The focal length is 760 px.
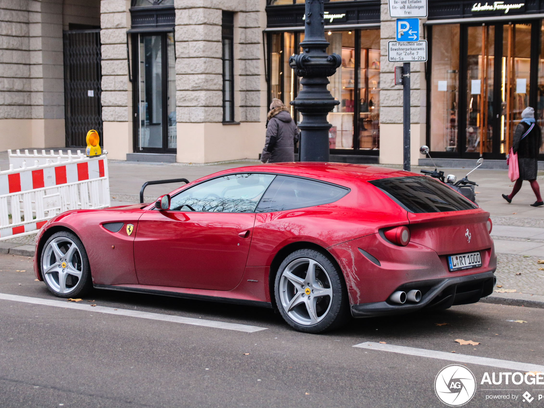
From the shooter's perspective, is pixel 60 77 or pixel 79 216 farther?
pixel 60 77

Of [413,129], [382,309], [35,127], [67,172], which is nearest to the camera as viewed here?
[382,309]

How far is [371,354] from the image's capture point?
5.22m

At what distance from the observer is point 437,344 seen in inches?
216

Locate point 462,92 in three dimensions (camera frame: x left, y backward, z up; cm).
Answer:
(-488, -1945, 286)

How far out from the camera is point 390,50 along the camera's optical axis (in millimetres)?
8358

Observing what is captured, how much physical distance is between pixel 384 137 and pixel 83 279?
558 inches

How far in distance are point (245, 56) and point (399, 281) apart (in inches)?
693

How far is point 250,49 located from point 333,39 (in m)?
2.47

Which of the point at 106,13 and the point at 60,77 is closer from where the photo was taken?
the point at 106,13

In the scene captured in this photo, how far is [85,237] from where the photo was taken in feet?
22.9

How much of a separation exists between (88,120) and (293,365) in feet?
75.0

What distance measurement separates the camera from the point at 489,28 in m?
18.9

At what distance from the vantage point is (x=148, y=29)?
71.9ft

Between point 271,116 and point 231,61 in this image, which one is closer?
point 271,116

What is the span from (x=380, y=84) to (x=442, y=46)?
187cm

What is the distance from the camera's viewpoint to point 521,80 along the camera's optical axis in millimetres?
18698

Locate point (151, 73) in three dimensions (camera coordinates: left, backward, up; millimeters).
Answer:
(3485, -22160, 3794)

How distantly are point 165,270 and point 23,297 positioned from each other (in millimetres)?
1572

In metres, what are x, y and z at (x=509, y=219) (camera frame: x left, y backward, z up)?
(-3.49, -11.15, -0.23)

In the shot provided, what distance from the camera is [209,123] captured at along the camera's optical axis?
21057 millimetres

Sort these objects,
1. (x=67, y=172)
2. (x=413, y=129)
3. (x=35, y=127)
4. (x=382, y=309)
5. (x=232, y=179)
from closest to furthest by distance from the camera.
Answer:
(x=382, y=309), (x=232, y=179), (x=67, y=172), (x=413, y=129), (x=35, y=127)

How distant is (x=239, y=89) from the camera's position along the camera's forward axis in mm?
22359
